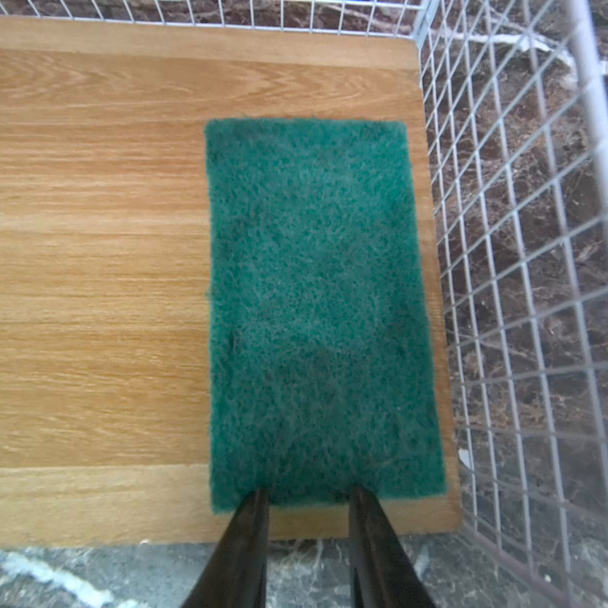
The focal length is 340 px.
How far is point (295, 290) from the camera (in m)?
0.108
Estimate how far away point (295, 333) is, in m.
0.105
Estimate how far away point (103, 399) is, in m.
0.116
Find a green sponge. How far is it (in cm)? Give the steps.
Pixel: (326, 421)
Opposite edges: (300, 119), (329, 502)
Span in pixels = sqrt((329 - 300)**2 + (502 - 119)**2) = 384 px
Real span ~ 11.6 cm
Distance = focal length * real span / span in pixels = 340 * 11.6 / 384 = 10.3 cm
